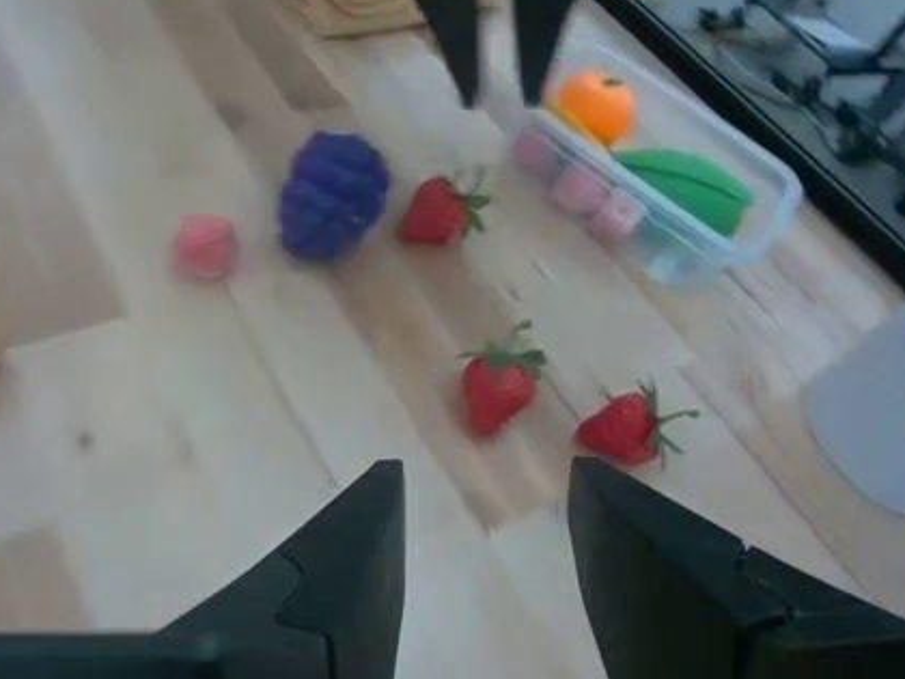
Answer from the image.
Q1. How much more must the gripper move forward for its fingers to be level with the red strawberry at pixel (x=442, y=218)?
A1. 26.4 centimetres

